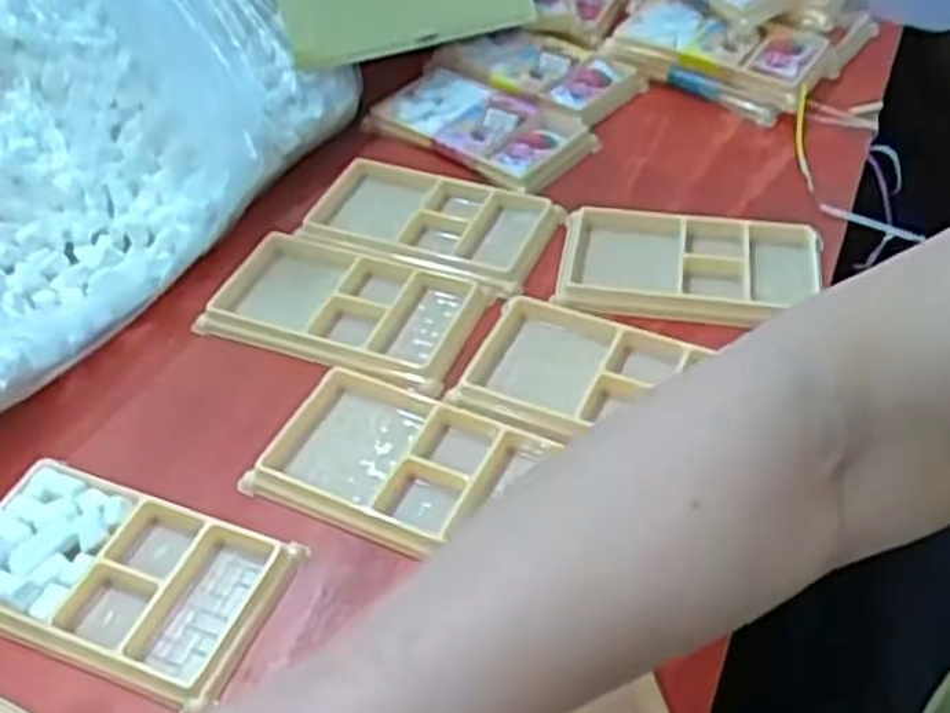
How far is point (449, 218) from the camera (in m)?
0.544
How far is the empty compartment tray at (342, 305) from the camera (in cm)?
50.8
